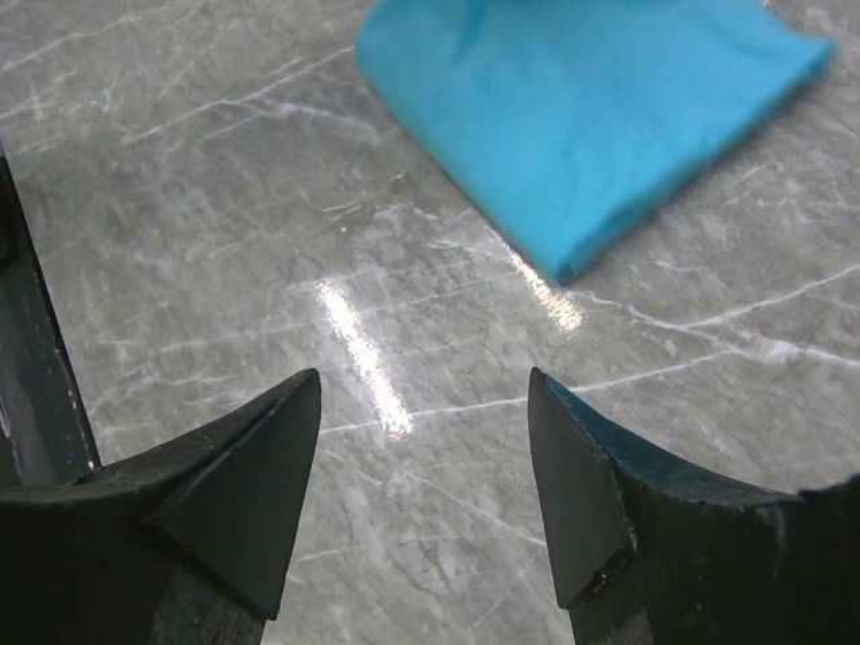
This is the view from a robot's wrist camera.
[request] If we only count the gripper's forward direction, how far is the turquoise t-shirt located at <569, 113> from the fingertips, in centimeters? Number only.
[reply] 22
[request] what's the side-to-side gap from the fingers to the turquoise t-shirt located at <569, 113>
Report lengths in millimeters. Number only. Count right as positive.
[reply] 83
